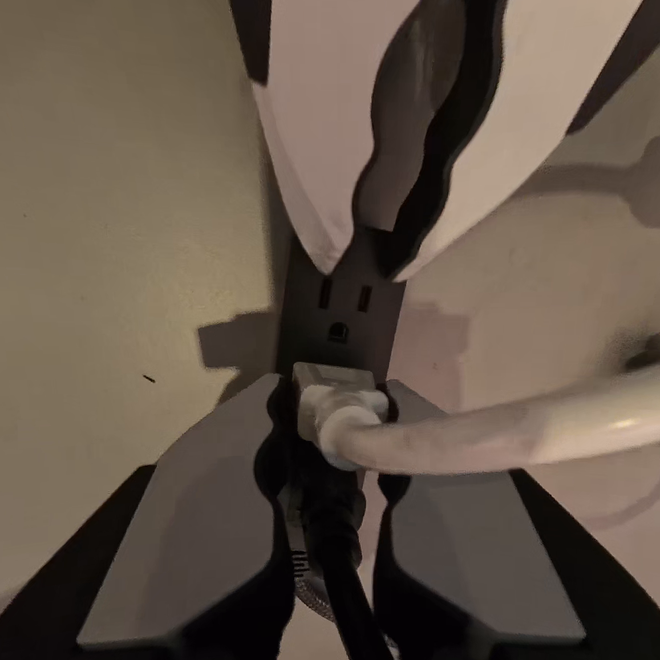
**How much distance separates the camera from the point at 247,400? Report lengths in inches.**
4.5 inches

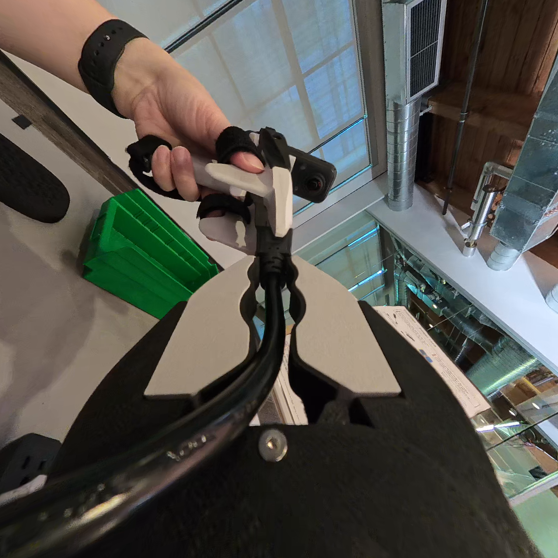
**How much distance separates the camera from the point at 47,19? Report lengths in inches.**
7.2 inches

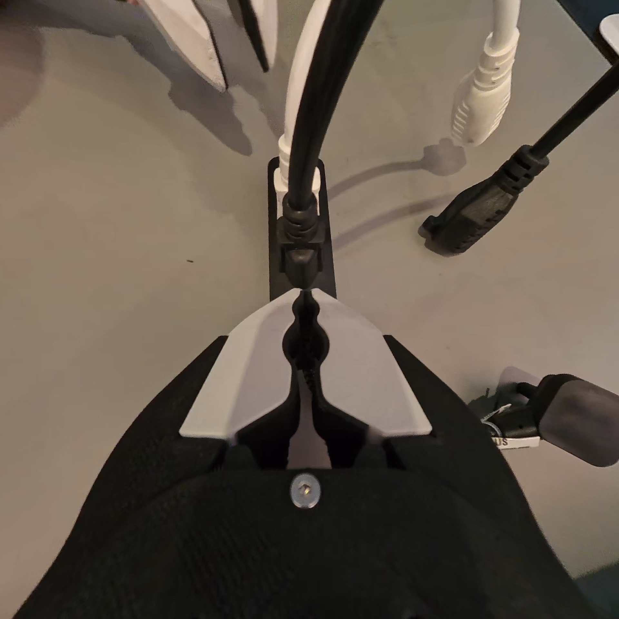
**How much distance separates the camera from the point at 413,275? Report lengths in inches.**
7.1 inches

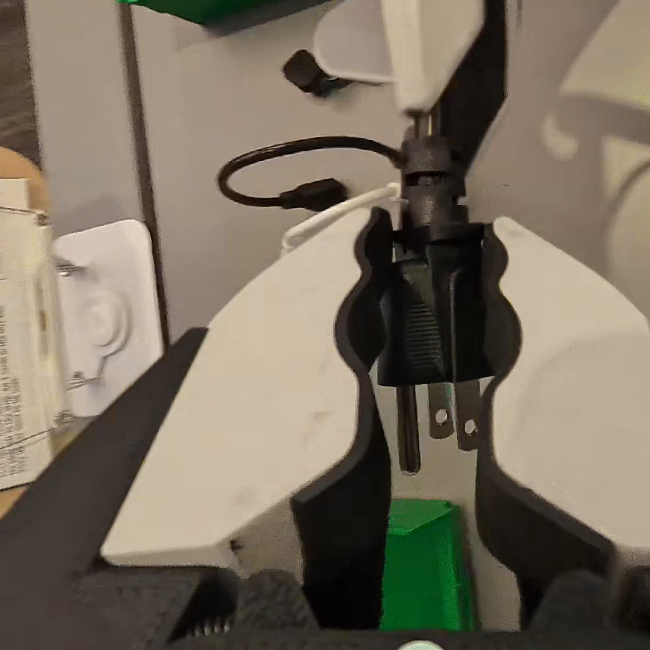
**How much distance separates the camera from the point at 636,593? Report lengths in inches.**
2.4 inches

